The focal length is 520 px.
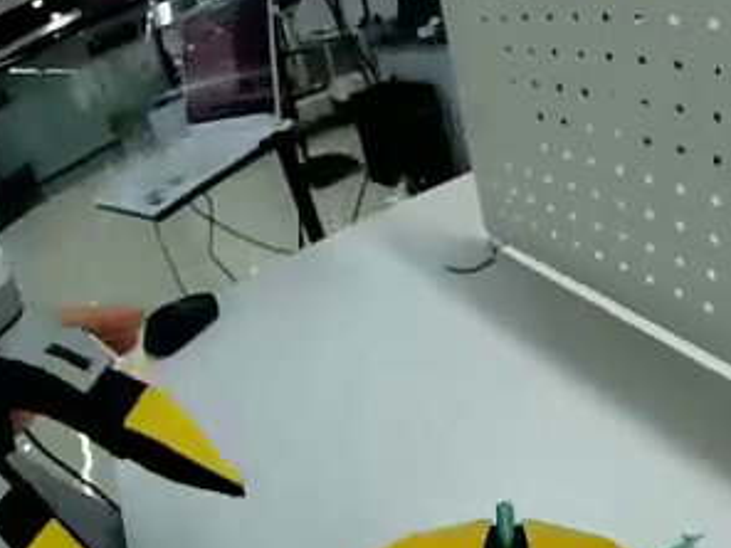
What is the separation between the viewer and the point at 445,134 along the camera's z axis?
2.609 meters

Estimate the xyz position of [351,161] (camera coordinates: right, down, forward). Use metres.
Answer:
(-0.109, -0.755, 3.505)

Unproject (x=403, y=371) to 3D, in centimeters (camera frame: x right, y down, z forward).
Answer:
(2.9, 7.6, 40.4)

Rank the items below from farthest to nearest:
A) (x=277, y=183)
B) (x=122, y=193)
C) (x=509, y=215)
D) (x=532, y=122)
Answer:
(x=277, y=183), (x=122, y=193), (x=509, y=215), (x=532, y=122)

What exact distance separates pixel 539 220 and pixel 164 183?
56.9 centimetres

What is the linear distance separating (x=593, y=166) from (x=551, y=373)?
0.497 ft

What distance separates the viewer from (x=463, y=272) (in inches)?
19.59

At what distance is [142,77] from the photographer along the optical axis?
15.999 feet

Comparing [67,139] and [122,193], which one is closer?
[122,193]

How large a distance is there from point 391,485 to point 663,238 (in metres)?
0.239

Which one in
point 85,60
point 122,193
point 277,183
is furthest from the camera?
point 85,60

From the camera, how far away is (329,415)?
0.386 metres

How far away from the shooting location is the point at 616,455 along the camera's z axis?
0.274 m

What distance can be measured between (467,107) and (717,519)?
0.389m

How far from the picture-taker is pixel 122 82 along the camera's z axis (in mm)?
4868

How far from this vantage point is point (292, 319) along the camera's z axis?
0.519 m

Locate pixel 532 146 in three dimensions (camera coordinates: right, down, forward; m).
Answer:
(0.129, -0.102, 0.391)

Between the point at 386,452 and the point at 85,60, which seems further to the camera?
the point at 85,60

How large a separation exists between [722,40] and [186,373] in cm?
51.0

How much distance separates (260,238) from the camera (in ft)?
9.670

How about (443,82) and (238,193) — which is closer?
(443,82)

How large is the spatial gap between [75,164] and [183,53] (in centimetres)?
504.6

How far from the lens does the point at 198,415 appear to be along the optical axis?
43.2 cm
